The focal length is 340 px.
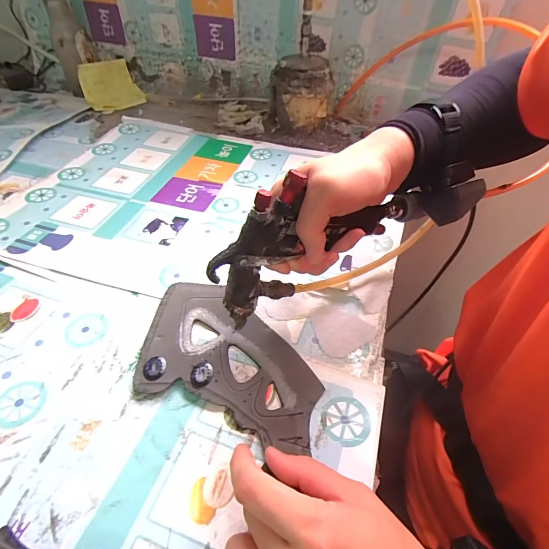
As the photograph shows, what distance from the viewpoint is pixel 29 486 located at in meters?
0.247

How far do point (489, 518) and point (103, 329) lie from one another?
1.344 feet

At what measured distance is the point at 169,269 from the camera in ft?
1.325

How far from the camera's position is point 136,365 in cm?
31.8

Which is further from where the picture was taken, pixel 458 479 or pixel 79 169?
pixel 79 169

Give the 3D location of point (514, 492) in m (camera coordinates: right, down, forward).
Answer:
(0.192, 0.175, 0.275)

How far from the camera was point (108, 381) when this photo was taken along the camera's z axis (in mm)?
304

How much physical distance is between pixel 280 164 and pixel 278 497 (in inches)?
20.00

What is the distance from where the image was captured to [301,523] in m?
0.179

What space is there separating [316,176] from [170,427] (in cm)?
23.0

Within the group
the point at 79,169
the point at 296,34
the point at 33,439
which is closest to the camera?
the point at 33,439

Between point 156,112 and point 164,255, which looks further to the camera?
point 156,112

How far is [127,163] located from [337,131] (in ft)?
1.315

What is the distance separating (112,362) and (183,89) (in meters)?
0.674

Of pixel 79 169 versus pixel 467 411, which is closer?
pixel 467 411

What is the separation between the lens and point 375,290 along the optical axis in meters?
0.383

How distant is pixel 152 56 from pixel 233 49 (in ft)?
0.622

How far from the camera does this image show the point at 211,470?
257 mm

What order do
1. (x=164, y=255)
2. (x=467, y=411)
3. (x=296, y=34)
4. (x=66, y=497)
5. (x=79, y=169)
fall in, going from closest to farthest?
(x=66, y=497) < (x=467, y=411) < (x=164, y=255) < (x=79, y=169) < (x=296, y=34)

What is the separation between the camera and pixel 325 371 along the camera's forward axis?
1.039 ft

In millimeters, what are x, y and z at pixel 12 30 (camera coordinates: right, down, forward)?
(-598, -558, 785)

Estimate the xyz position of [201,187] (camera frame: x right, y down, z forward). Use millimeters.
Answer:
(-113, -133, 528)

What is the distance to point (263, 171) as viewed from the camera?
0.574m
